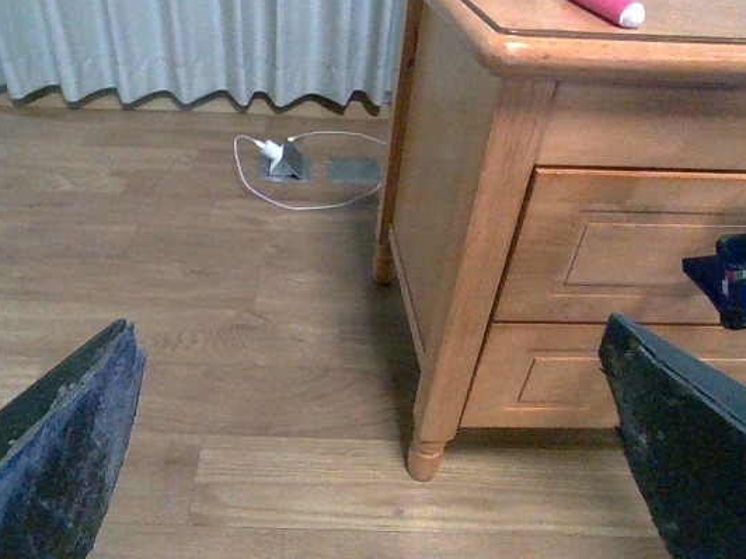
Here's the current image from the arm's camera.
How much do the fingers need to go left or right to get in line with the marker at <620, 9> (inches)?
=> 7.5 inches to the right to line up with the marker at <620, 9>.
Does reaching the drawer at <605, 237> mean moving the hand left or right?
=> It's right for the drawer at <605, 237>.
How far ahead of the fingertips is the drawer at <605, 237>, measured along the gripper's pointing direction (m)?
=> Something like 0.297 metres.
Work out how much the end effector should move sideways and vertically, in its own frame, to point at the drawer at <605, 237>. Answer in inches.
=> The in-plane displacement from the gripper axis to the drawer at <605, 237> amounts to 8.8 inches to the right and 6.2 inches down.
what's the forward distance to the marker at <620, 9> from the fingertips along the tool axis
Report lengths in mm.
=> 300 millimetres more.
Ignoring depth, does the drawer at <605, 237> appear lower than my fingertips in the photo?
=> No.
